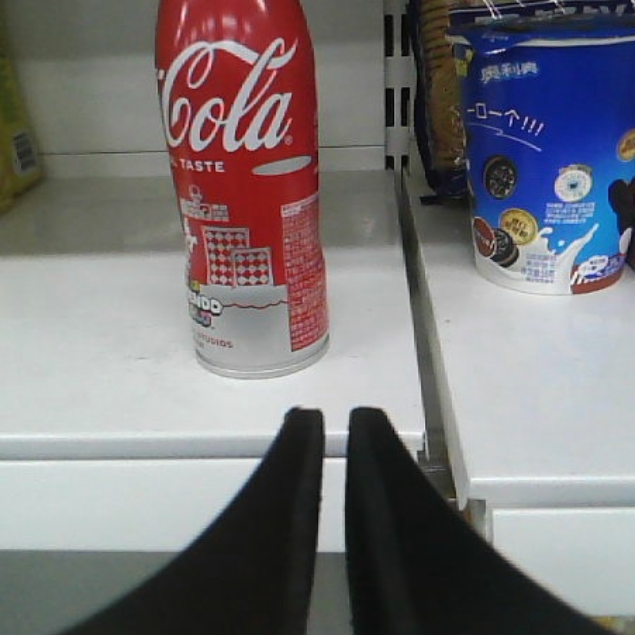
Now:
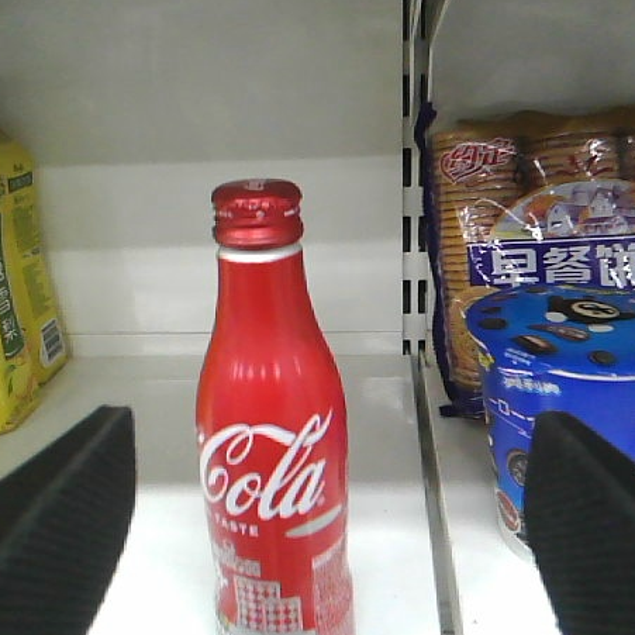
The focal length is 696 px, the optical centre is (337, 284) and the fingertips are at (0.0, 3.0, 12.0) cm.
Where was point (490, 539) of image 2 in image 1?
[466, 274]
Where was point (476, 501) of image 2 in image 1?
[454, 253]
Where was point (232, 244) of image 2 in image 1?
out of view
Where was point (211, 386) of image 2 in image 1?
[170, 10]
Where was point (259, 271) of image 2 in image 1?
out of view
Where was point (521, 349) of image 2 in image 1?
[499, 31]
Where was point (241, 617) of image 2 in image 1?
[211, 274]
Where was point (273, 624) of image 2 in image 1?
[244, 276]
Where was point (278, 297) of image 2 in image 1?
out of view
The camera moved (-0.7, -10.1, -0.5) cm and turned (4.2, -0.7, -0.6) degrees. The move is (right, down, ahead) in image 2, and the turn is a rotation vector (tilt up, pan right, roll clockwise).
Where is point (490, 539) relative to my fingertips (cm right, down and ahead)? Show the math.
In image 1: (466, 274)
Lens distortion: small
Without the rotation = (466, 274) rotated by (-4.2, 0.7, 0.6) degrees = (475, 327)
Disparity in y = 327 - 539 = -212 px
Pixels from centre = 327 - 284 = 43 px
Depth = (focal length × move down - pixels from centre × move ahead) / disparity = (696 × (-10.1) - 43 × (-0.5)) / (-212) = (-7029.6 - (-21.5)) / (-212) = -7008.1 / (-212) = 33.1 cm
Right of the camera = (x - centre x) × depth / focal length = (490 - 337) × 33.1 / 696 = 7.3 cm
Down from the camera = (y - centre y) × depth / focal length = (539 - 284) × 33.1 / 696 = 12.1 cm
Offset = (right, down, depth) - fingertips = (7.3, 12.1, 33.1) - (0.0, 3.0, 12.0) = (7.3, 9.1, 21.1) cm
Between the fingers? no
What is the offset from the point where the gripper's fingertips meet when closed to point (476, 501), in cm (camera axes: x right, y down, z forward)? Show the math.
In image 1: (454, 253)
Lens distortion: small
Without the rotation = (454, 253) rotated by (-4.2, 0.7, 0.6) degrees = (463, 305)
Disparity in y = 305 - 501 = -196 px
Pixels from centre = 305 - 284 = 21 px
Depth = (focal length × move down - pixels from centre × move ahead) / disparity = (696 × (-10.1) - 21 × (-0.5)) / (-196) = (-7029.6 - (-10.5)) / (-196) = -7019.1 / (-196) = 35.8 cm
Right of the camera = (x - centre x) × depth / focal length = (476 - 337) × 35.8 / 696 = 7.1 cm
Down from the camera = (y - centre y) × depth / focal length = (501 - 284) × 35.8 / 696 = 11.2 cm
Offset = (right, down, depth) - fingertips = (7.1, 11.2, 35.8) - (0.0, 3.0, 12.0) = (7.1, 8.2, 23.8) cm
Between the fingers? no
